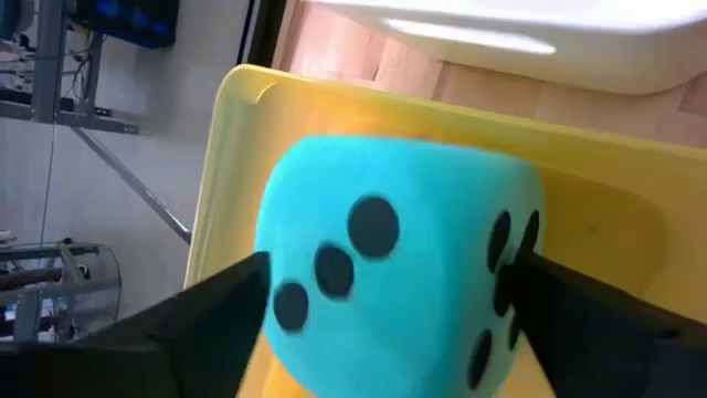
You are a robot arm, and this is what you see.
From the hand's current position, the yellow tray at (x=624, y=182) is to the right.
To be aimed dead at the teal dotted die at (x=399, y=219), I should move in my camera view up.
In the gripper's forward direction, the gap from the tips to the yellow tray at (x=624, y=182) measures 1 in.
